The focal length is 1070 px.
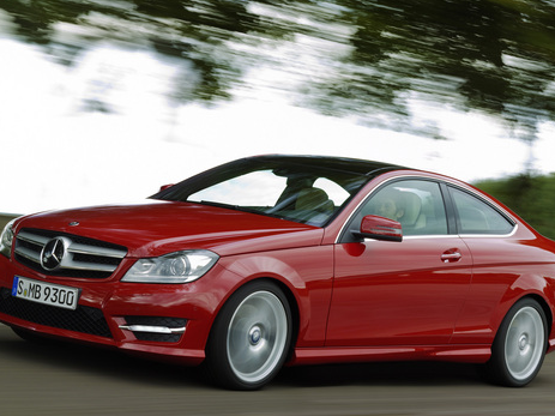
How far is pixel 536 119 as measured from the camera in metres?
13.9

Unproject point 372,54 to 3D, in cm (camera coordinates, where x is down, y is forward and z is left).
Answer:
(-172, 1199, -106)

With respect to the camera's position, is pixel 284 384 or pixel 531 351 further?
pixel 531 351

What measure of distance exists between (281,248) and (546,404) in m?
2.40

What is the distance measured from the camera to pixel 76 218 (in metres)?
6.20

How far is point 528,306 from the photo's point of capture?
8159 mm

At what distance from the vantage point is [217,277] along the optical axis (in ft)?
18.9

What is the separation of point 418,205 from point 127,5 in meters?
4.28

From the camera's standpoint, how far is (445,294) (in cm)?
728

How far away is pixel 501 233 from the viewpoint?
8.10 metres

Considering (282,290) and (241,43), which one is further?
(241,43)

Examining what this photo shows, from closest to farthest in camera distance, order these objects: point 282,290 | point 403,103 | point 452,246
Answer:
1. point 282,290
2. point 452,246
3. point 403,103

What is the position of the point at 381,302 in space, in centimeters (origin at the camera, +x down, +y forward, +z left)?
(60, 676, -66)

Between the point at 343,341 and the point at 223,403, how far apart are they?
1.17 metres

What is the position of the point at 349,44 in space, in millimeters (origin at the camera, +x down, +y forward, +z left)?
(-1794, 11738, -791)

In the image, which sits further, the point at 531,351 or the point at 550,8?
the point at 550,8

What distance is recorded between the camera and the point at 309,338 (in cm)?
630

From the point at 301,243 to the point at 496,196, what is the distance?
8957 mm

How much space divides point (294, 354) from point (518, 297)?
2.44 meters

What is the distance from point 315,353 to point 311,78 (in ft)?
19.4

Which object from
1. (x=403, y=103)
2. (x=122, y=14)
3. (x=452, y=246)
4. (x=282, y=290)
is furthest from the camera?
(x=403, y=103)

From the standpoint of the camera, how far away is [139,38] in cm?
1065

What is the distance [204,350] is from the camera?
5823 millimetres
